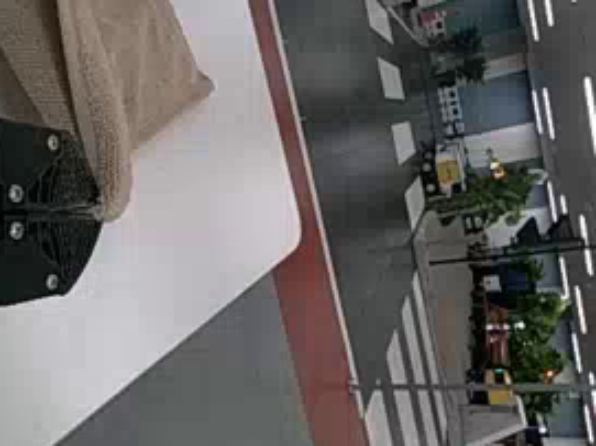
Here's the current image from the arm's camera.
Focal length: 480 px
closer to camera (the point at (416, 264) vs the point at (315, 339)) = the point at (315, 339)
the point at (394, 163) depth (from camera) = 6.39 metres
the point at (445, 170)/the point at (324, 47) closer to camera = the point at (324, 47)
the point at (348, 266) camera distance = 3.72 metres
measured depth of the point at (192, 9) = 0.49 metres
